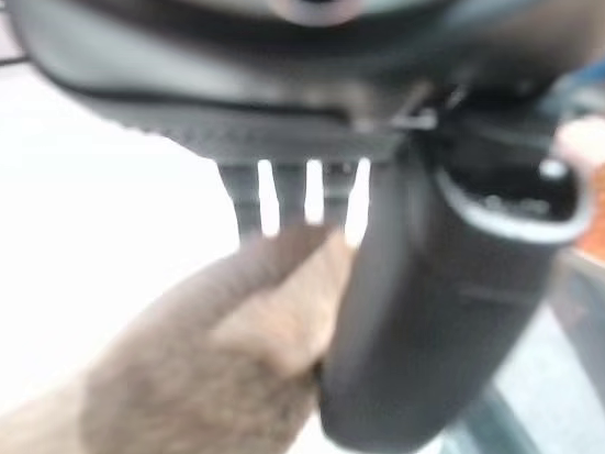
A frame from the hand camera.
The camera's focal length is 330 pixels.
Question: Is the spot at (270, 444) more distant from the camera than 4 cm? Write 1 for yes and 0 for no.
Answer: 1

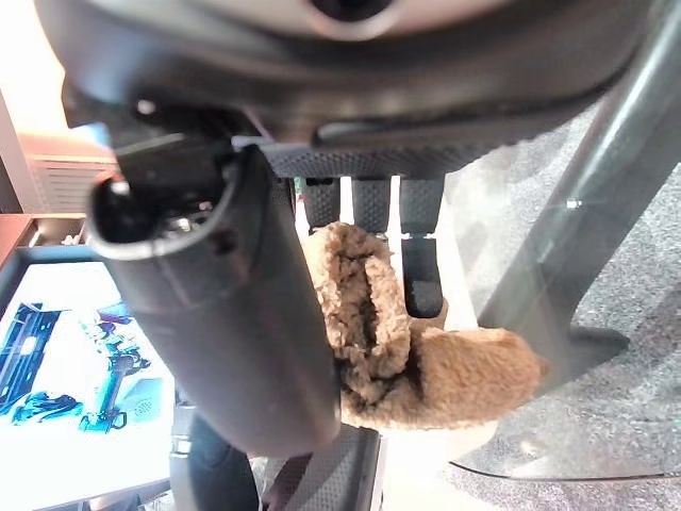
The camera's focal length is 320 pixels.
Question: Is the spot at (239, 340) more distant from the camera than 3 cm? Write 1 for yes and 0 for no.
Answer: 1

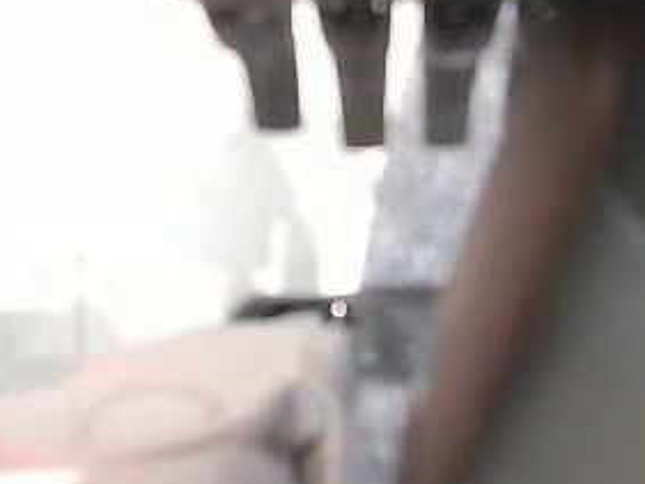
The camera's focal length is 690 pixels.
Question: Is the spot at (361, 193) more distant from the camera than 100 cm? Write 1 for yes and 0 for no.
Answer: 0

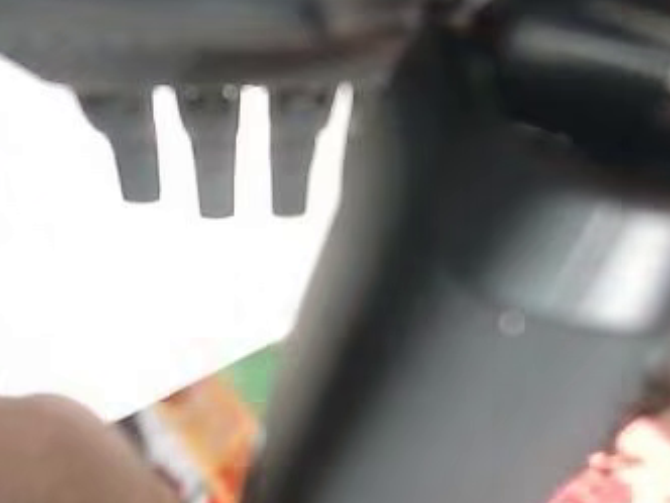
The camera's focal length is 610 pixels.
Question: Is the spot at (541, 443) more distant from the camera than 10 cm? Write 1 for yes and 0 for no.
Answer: 0

